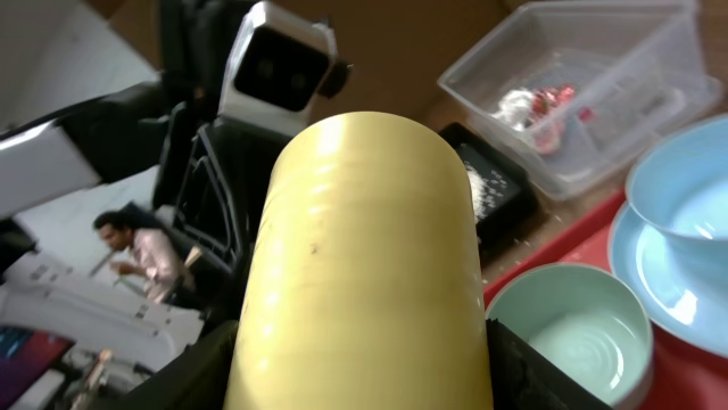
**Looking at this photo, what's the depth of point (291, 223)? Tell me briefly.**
Close to 8.5 cm.

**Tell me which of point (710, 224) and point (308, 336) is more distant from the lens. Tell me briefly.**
The farther one is point (710, 224).

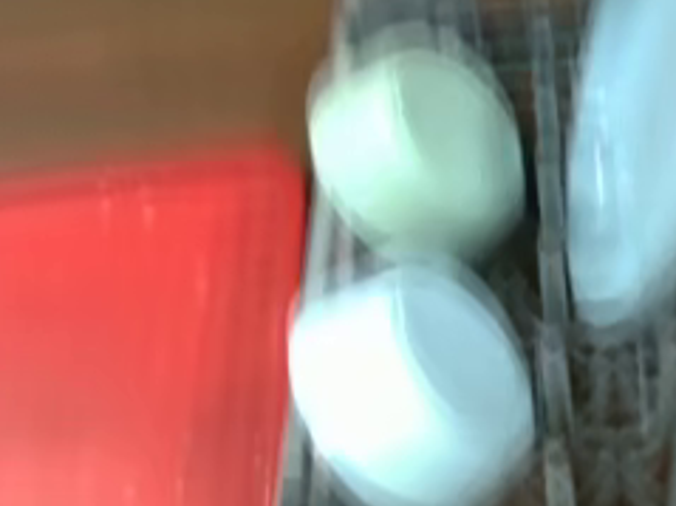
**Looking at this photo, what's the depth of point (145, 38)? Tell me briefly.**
Close to 72.9 cm.

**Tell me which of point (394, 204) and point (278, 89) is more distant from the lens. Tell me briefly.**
The farther one is point (278, 89).

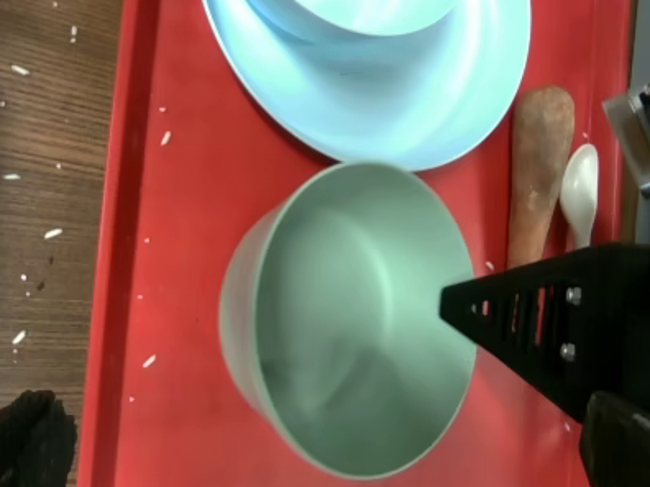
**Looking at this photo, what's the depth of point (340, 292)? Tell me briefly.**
Close to 25.7 cm.

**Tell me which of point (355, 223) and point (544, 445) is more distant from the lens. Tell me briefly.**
The farther one is point (544, 445).

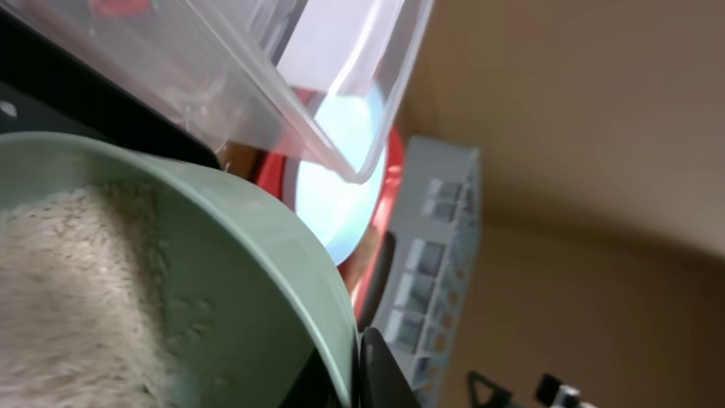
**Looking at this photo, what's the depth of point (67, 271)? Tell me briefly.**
Close to 10.6 cm.

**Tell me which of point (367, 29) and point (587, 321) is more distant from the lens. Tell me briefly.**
The farther one is point (587, 321).

